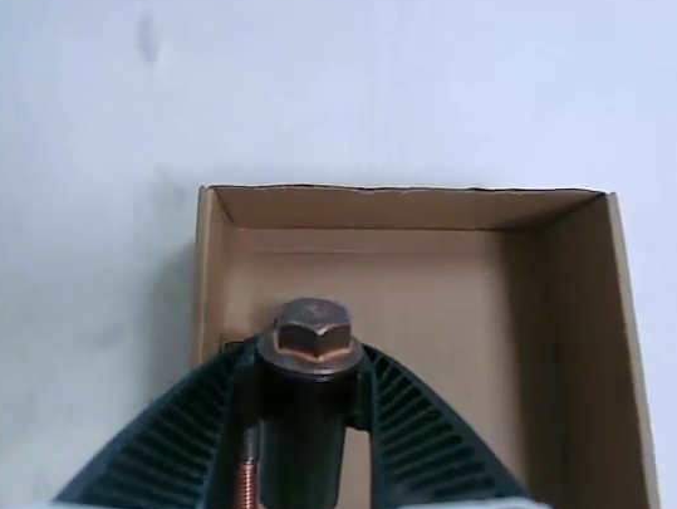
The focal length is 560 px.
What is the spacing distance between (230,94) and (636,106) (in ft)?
0.64

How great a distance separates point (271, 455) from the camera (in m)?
0.13

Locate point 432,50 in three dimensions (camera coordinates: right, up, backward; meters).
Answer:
(0.045, 0.098, -0.276)

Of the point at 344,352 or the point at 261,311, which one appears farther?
the point at 261,311

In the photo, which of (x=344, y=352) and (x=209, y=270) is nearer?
(x=344, y=352)

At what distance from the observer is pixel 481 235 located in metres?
0.25

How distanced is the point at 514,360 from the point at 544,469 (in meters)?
0.04

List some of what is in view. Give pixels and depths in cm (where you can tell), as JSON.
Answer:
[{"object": "open cardboard box", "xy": [402, 206], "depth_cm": 22.6}, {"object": "copper threaded shank", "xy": [245, 503]}]

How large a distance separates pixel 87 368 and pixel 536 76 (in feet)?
0.80

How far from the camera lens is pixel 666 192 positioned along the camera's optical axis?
0.889ft

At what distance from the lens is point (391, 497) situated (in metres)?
0.08

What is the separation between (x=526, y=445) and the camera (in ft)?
0.77

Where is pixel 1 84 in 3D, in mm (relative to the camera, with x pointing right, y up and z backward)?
(-150, 76, -252)

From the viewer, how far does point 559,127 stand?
0.894 ft

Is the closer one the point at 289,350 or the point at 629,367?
the point at 289,350

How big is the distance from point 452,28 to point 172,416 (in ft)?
0.80

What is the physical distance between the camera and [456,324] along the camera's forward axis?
9.62 inches

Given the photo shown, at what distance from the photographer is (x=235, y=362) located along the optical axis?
122mm
